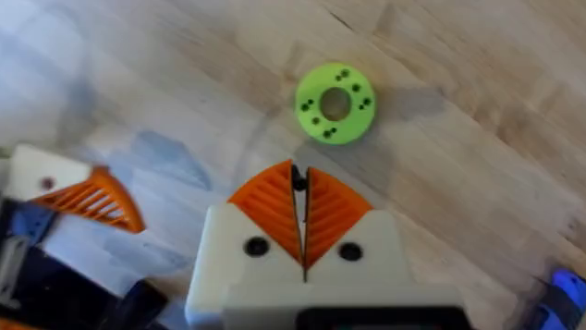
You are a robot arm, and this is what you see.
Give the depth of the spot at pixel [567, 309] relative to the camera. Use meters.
Roughly 0.396 meters.
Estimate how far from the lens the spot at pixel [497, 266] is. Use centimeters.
Roughly 42.7 centimeters.
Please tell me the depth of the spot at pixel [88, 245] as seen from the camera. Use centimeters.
Roughly 43.6 centimeters.
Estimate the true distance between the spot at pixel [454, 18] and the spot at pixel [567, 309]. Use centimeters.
Roughly 36.5 centimeters.
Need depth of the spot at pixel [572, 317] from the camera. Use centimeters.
Roughly 39.6 centimeters.
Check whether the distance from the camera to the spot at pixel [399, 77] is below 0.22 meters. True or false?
False.
